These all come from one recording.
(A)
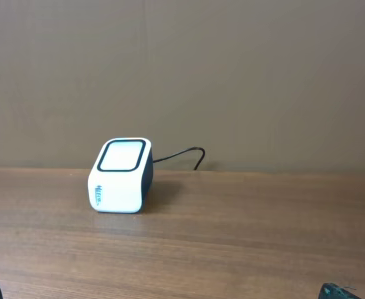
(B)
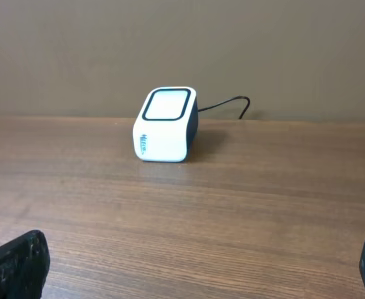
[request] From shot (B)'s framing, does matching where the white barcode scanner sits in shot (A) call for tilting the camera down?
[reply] No.
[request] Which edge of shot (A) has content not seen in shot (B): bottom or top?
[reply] Top.
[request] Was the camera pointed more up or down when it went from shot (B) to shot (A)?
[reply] Up.
